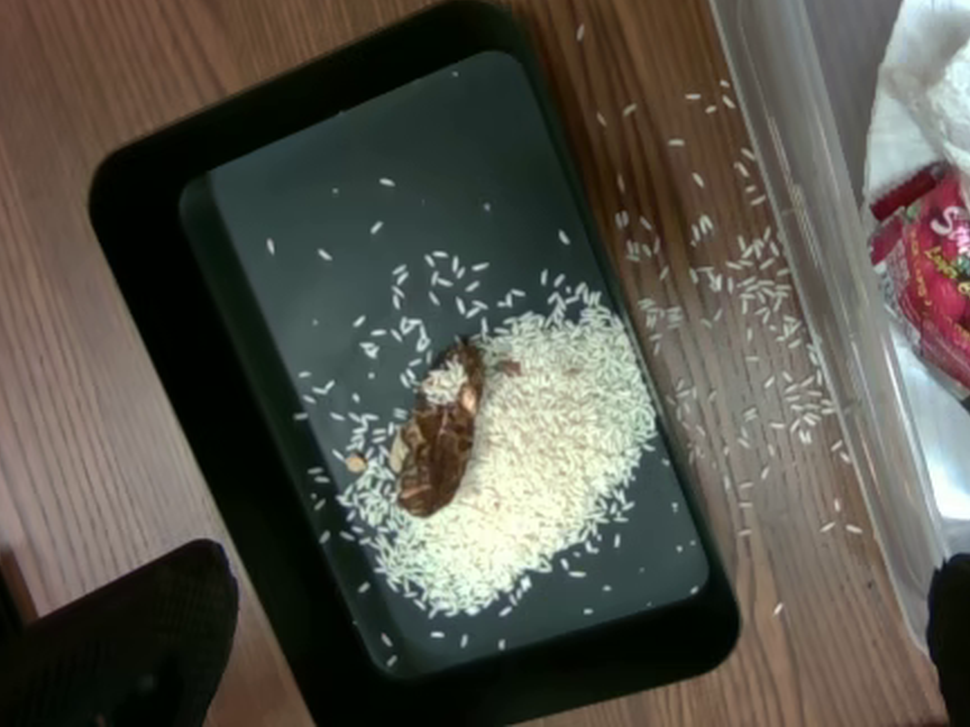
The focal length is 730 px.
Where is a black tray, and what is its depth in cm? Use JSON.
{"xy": [416, 108], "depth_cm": 29.6}
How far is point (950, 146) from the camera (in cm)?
24.5
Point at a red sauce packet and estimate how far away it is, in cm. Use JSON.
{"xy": [930, 256], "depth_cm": 26.2}
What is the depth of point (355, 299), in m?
0.313
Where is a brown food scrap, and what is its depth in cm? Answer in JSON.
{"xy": [436, 436], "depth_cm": 29.4}
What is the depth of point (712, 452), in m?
0.309
